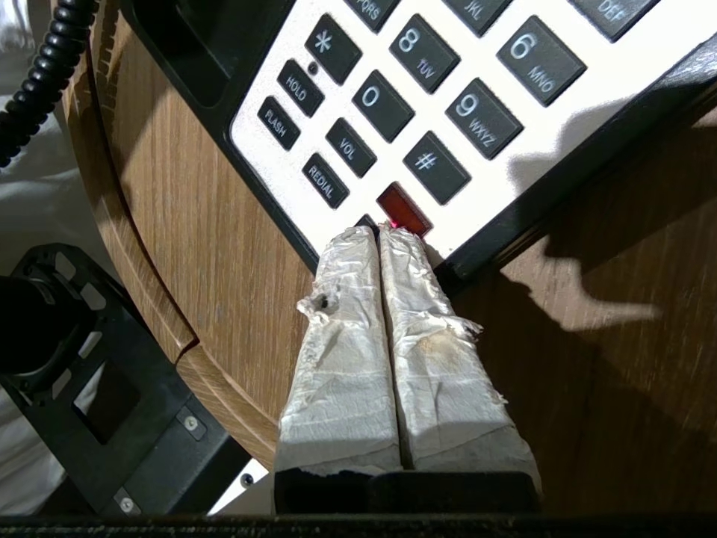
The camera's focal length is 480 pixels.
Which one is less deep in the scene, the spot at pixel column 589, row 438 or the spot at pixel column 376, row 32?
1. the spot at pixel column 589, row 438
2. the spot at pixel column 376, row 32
2
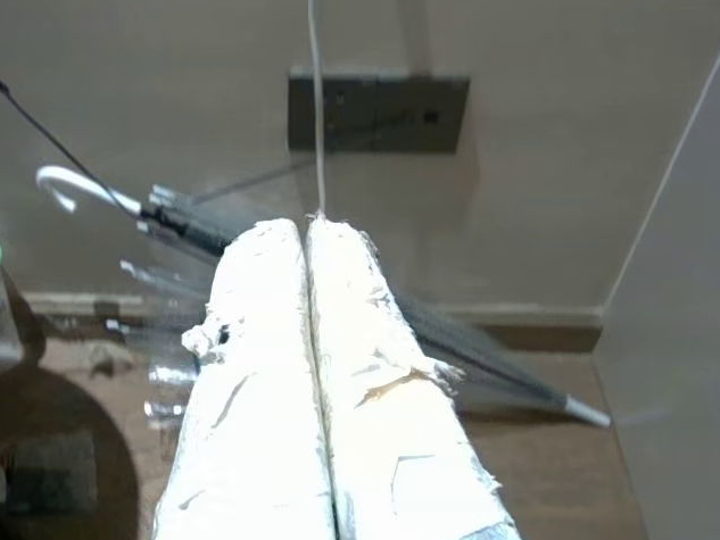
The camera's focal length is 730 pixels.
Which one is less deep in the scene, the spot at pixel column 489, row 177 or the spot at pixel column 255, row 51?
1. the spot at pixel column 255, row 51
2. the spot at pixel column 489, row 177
1
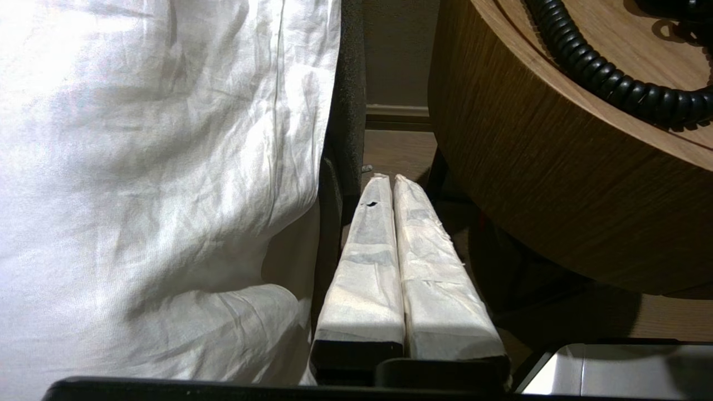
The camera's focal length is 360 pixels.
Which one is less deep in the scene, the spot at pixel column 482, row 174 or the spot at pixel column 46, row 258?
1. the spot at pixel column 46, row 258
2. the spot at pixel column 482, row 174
1
